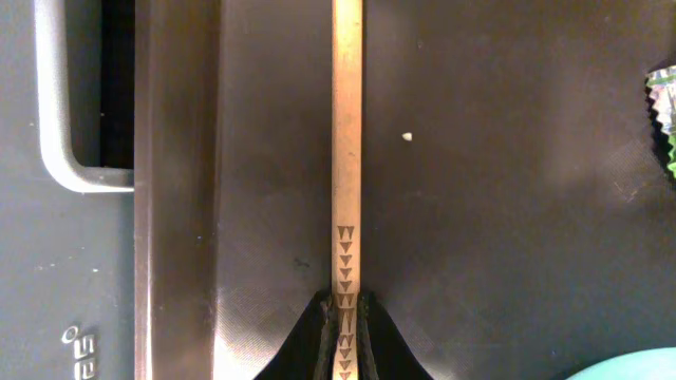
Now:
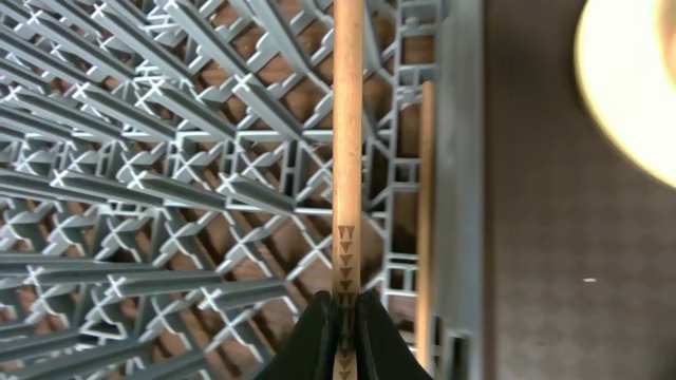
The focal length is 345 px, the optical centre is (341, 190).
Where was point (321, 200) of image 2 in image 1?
out of view
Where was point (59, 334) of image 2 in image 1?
out of view
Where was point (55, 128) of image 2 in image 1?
out of view
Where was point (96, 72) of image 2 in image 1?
out of view
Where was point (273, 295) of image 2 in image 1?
out of view
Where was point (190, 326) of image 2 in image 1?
out of view
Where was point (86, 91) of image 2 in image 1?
out of view
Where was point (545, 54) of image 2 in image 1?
out of view
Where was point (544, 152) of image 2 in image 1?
out of view
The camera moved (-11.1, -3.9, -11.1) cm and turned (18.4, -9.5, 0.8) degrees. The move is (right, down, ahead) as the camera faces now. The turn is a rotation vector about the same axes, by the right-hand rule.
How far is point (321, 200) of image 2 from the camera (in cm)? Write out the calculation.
Same point in image 1: out of view, so can't triangulate
Estimated depth ≈ 24.2 cm
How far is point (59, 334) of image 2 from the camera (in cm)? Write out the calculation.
Same point in image 1: out of view, so can't triangulate
Estimated depth ≈ 25.0 cm
